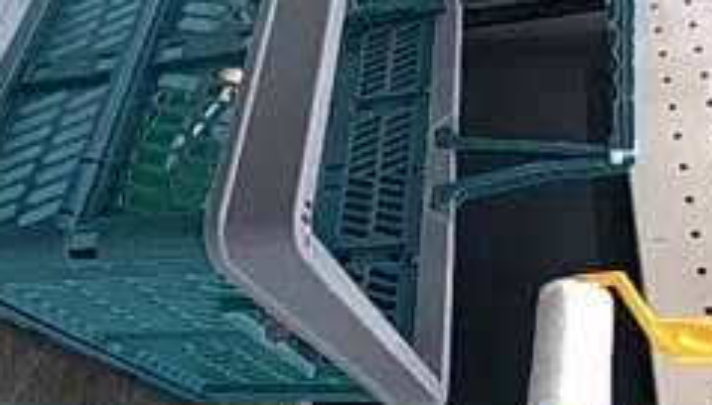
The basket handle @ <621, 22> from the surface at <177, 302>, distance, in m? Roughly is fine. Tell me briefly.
Around 0.22 metres, point to point.
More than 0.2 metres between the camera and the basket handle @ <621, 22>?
Yes.
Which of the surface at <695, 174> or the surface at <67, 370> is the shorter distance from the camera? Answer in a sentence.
The surface at <67, 370> is the nearer one.
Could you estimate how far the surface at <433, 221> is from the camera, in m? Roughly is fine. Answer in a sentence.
It's about 0.38 metres away.
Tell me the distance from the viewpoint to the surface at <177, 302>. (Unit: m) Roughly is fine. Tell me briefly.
Maybe 0.25 metres.
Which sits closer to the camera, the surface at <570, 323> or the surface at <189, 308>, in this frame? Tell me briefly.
Looks like the surface at <189, 308>.
